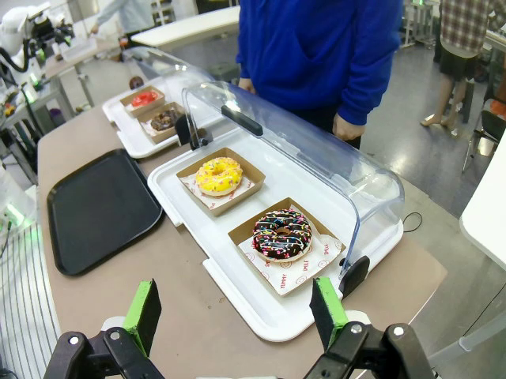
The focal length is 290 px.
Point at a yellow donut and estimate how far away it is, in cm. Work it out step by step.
Pixel: (218, 177)
Edges: (198, 187), (239, 166)
Apparent size = √((239 - 198)² + (187 - 166)²) = 46 px
Real size ≈ 9.0 cm
Depth = focal length · real size / apparent size = 290 · 9.0 / 46 = 56.7 cm
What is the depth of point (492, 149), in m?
1.744
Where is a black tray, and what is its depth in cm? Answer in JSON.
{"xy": [103, 207], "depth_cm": 58.2}
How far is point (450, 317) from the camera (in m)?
1.004
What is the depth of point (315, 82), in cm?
65.5
